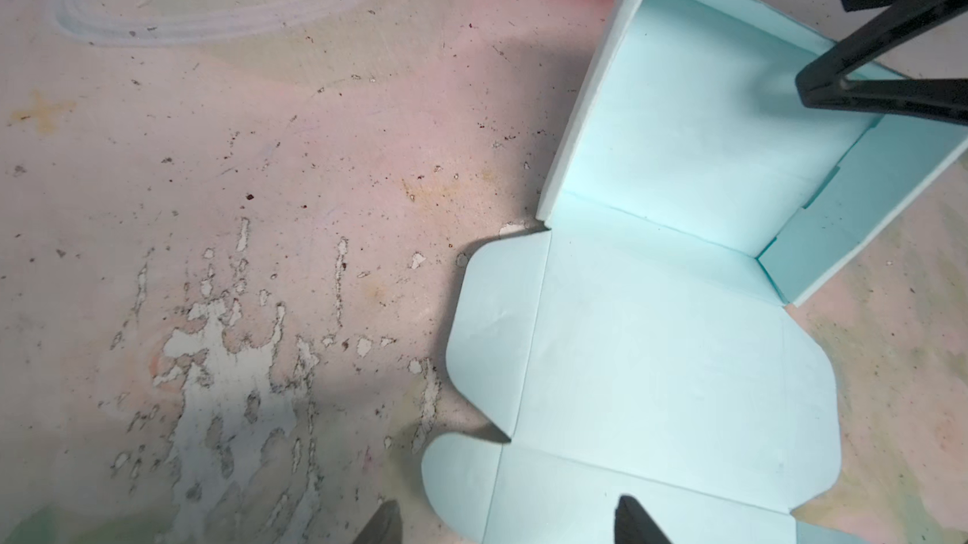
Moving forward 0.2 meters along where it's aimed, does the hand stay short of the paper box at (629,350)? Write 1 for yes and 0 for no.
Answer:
0
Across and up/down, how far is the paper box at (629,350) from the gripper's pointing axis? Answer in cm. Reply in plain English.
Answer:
To center the paper box at (629,350) on the tool axis, the gripper moves 6.6 centimeters right and 2.8 centimeters down.
